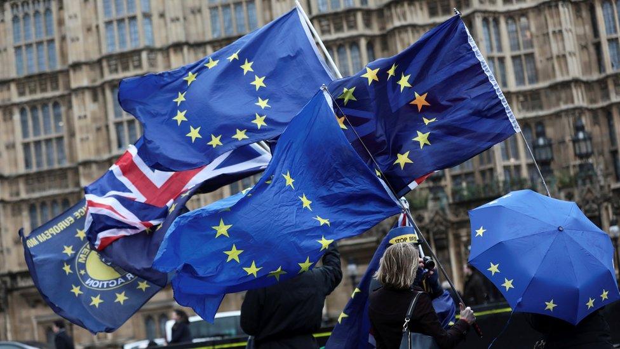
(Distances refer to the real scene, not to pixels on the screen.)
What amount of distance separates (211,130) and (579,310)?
469 centimetres

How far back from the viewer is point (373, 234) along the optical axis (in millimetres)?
29797

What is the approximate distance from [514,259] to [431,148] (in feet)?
5.50

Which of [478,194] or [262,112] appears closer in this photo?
[262,112]

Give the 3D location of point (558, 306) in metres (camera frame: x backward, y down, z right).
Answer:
(-7.27, 0.98, 1.86)

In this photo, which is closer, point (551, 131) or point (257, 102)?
point (257, 102)

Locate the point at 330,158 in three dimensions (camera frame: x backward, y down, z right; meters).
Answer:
(-8.45, -0.14, 0.18)

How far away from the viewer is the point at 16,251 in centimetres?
3334

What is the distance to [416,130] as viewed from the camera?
893cm

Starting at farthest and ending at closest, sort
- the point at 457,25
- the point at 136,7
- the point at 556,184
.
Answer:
the point at 136,7
the point at 556,184
the point at 457,25

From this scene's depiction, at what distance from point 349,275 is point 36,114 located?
13108 millimetres

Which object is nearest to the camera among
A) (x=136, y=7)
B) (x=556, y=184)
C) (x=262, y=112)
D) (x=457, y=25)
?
(x=457, y=25)

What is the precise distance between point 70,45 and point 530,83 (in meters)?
15.3

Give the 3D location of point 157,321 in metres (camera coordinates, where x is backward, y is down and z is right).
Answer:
(-31.58, 4.76, -4.93)

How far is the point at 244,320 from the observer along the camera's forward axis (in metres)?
8.34

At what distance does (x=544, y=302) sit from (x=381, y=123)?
2533 millimetres

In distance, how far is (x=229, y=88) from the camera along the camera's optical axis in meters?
10.7

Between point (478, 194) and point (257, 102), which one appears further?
point (478, 194)

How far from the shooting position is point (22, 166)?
33.8 metres

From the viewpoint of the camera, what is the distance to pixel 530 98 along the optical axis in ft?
98.3

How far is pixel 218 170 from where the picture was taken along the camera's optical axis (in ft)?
37.8

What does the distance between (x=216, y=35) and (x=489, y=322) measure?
70.7 feet

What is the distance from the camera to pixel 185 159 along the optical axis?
10438 mm
